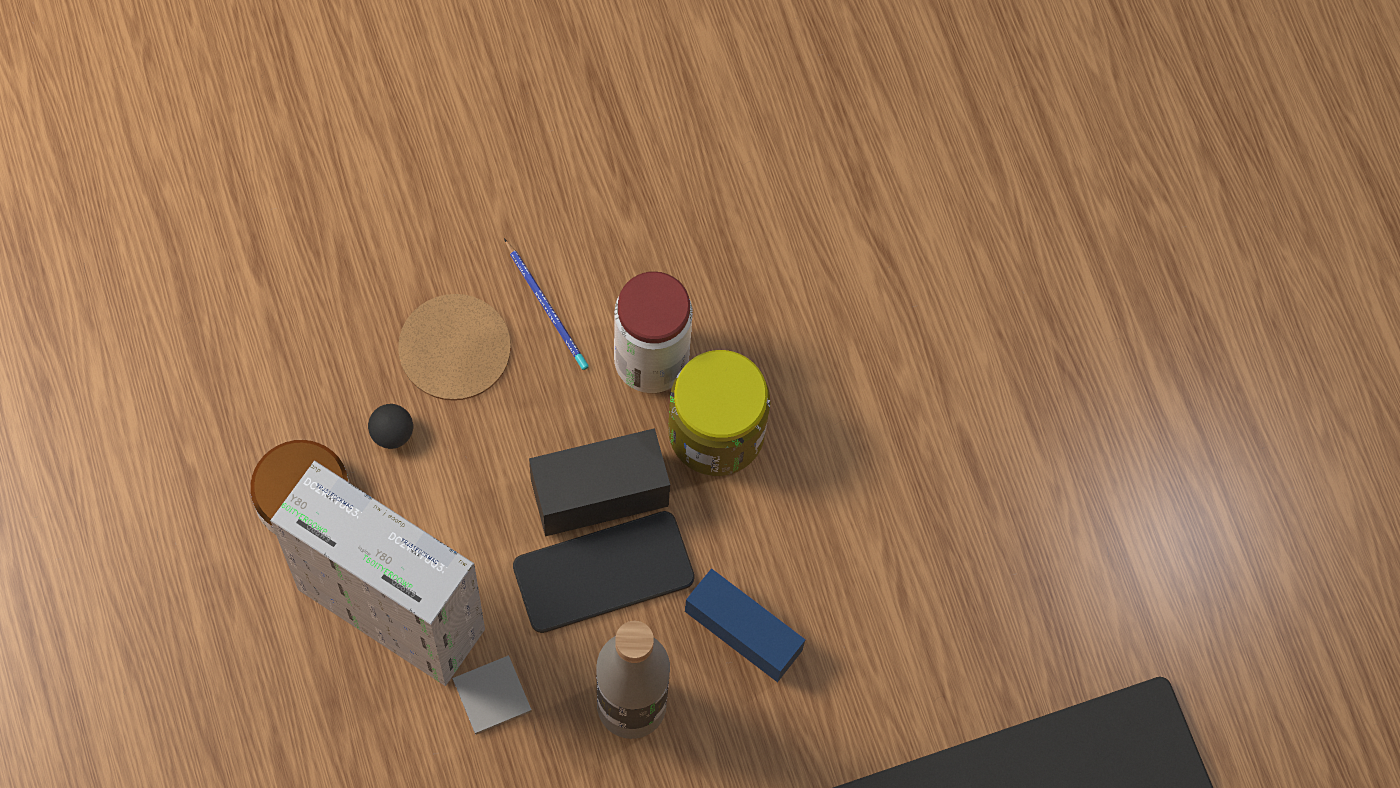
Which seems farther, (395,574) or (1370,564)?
(1370,564)

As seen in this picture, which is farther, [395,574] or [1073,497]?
[1073,497]

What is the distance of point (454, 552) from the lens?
7.256 feet

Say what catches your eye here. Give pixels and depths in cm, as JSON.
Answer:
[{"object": "tile", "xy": [492, 695], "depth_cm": 238.6}, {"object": "box", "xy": [380, 572], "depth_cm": 220.4}]

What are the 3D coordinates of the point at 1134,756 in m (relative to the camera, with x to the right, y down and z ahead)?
(0.373, 0.311, 2.382)

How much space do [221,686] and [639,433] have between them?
1.378 ft

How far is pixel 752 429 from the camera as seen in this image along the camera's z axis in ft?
7.810

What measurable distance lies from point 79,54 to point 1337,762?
1.305 metres

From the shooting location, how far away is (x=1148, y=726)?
2.391 meters

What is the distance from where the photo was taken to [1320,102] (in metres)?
2.604

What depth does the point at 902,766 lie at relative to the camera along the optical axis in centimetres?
237.3

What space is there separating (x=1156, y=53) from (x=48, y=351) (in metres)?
1.059

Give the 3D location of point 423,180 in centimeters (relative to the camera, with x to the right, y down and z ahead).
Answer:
(-25.4, -19.6, 254.9)

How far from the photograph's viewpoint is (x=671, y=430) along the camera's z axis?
243.3 centimetres

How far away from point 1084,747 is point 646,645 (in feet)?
1.441

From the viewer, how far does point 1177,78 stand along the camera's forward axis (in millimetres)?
2608

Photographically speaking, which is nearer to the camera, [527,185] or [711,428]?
[711,428]

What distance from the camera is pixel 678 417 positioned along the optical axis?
2.387 metres
